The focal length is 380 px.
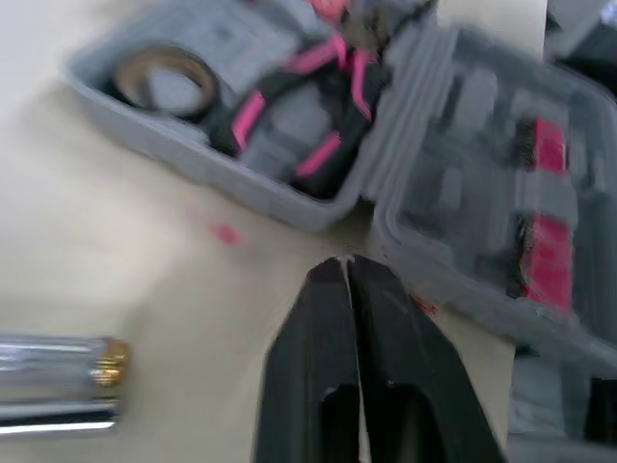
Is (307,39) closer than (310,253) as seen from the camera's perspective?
No

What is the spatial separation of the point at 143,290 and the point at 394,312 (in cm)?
9.0

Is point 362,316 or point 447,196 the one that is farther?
point 447,196

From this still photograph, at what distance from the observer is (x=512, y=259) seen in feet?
0.50

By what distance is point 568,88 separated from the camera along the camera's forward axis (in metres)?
0.23

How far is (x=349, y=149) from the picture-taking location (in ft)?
0.52

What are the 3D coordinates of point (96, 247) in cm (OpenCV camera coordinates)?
(-7.3, 0.5, 12.9)

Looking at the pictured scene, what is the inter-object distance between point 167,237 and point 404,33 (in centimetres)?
18.4

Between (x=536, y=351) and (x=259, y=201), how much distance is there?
0.12m

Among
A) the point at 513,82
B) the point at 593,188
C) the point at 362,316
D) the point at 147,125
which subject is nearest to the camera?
the point at 362,316

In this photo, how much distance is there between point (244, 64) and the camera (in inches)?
7.03

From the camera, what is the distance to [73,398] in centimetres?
10.2

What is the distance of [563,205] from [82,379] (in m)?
0.20

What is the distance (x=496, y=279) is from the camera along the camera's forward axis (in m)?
0.15

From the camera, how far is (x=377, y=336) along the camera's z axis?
0.210 ft

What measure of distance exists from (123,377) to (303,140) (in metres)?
0.11

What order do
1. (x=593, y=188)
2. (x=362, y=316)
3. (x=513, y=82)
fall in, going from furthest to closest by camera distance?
(x=513, y=82) → (x=593, y=188) → (x=362, y=316)

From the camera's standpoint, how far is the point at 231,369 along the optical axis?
12.0 cm

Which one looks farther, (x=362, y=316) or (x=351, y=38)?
(x=351, y=38)

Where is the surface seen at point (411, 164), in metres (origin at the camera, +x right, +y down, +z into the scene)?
(0.044, -0.029, 0.161)

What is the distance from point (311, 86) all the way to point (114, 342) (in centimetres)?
14.2

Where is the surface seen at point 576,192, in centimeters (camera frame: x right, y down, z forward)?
(13.4, -2.0, 18.7)

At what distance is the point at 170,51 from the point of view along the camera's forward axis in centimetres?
16.0
